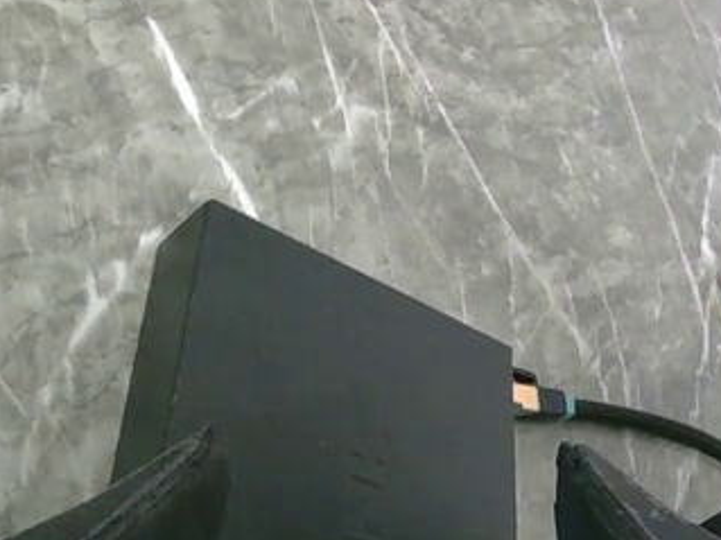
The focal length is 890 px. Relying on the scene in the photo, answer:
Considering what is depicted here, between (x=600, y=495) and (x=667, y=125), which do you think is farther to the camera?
(x=667, y=125)

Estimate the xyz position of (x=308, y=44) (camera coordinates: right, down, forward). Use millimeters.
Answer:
(-16, -72, 293)

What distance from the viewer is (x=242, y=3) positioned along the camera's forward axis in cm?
28.1

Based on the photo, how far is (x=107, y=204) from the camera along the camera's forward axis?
0.716 ft

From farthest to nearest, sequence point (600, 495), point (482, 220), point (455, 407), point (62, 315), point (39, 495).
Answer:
point (482, 220)
point (455, 407)
point (62, 315)
point (39, 495)
point (600, 495)

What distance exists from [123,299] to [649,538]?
146 millimetres

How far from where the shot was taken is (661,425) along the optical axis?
327 mm

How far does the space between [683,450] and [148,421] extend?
0.235 m

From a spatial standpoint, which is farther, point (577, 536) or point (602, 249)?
point (602, 249)

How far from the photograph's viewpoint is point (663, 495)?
1.035 ft

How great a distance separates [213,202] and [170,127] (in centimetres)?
4.7

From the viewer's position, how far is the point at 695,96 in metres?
0.497

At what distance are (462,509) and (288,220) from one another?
0.095 meters

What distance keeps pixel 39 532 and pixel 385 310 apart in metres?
0.132

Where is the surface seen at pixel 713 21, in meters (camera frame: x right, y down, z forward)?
(0.228, -0.160, 0.571)

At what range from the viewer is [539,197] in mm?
345

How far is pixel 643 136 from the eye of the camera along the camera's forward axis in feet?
1.409

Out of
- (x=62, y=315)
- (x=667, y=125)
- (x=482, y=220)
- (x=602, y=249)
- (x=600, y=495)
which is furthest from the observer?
(x=667, y=125)

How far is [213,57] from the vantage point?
0.863 feet

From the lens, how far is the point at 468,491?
0.217 m

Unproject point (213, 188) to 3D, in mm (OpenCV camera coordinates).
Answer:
(-39, -21, 242)

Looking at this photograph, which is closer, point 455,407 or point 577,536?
point 577,536

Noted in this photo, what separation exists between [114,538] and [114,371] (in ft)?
0.347
